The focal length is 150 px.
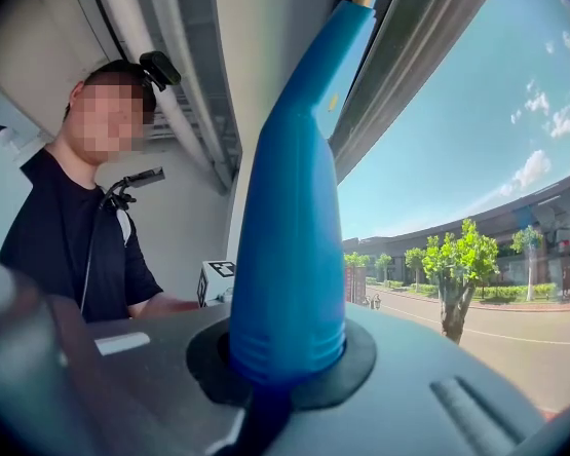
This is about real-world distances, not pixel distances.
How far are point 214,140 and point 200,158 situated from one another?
0.340 m

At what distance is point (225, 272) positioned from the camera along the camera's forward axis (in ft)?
0.761

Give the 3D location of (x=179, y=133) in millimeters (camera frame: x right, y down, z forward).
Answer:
(-701, -610, 799)

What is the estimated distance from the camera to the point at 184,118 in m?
0.742

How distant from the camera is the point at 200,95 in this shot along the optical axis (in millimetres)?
550

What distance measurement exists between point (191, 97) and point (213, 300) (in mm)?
901

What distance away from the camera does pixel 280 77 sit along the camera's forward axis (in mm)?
360

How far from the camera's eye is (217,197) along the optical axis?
184.5cm

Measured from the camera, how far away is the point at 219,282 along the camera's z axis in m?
0.204

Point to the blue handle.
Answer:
(292, 215)

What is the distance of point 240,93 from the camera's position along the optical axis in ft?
1.365

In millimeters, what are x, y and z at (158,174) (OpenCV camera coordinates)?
(-313, -128, 310)

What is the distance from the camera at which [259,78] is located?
36.3 cm
